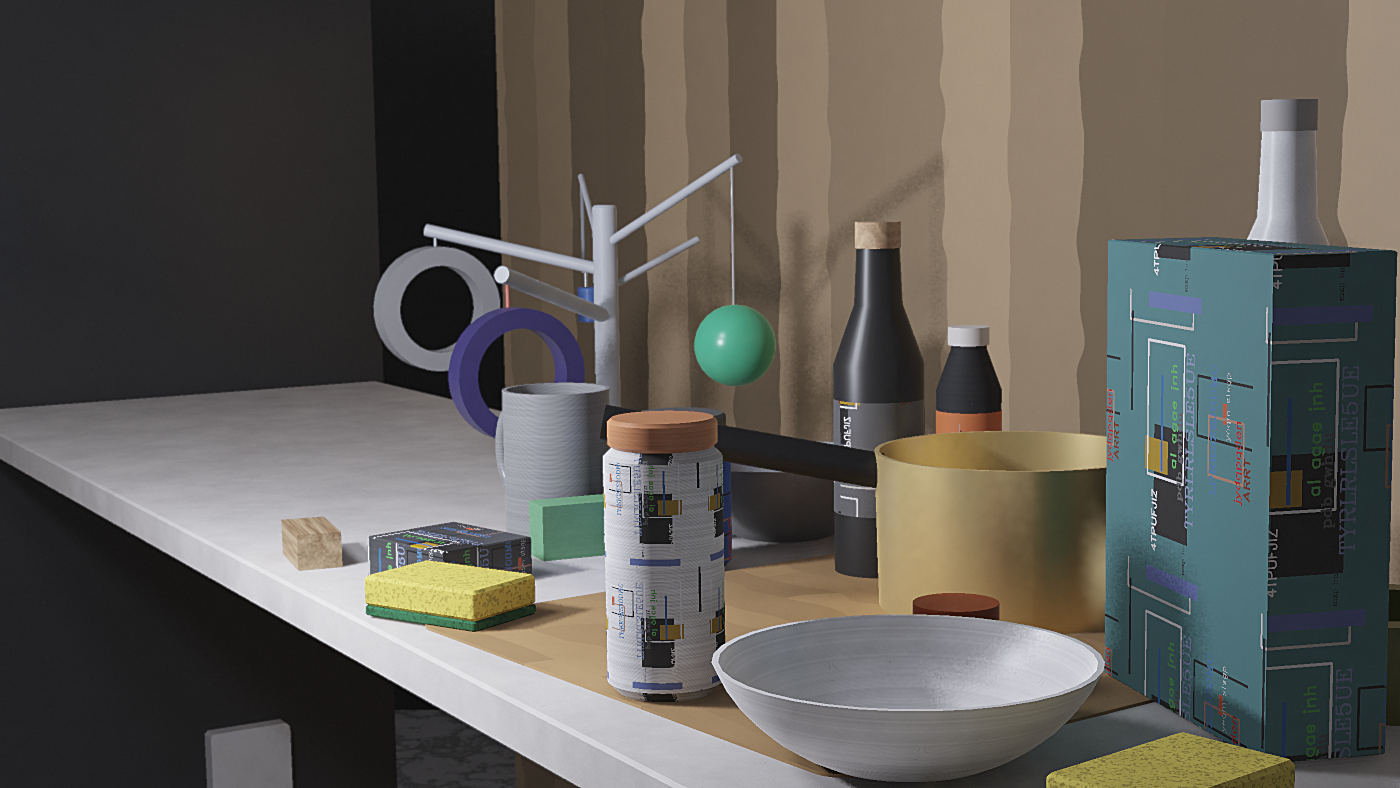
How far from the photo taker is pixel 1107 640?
1069 mm

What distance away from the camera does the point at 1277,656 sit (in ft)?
2.971

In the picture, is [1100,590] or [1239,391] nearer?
[1239,391]

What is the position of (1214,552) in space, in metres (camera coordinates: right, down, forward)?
(0.240, 0.074, 0.948)

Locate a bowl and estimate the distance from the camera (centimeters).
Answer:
[908, 679], 99.9 centimeters

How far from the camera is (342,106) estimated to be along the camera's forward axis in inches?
98.72

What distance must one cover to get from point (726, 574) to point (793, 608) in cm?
11.1

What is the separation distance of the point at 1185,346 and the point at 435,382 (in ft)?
11.048

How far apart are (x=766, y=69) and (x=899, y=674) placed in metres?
1.172

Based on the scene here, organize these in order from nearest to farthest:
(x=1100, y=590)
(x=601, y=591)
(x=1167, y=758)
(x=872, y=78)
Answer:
(x=1167, y=758) → (x=1100, y=590) → (x=601, y=591) → (x=872, y=78)

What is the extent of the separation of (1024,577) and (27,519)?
154.3 centimetres

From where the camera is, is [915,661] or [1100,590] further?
[1100,590]

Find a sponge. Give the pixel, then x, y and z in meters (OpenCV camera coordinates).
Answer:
(450, 595), at (-0.147, 0.119, 1.197)

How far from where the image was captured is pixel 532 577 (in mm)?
1232

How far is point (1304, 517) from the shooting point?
0.901 m

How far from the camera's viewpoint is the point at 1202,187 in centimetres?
155.6

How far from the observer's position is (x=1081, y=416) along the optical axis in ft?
5.563

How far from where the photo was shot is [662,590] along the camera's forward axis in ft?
3.344

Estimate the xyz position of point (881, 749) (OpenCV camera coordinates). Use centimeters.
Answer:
(7.7, 15.1, 85.9)
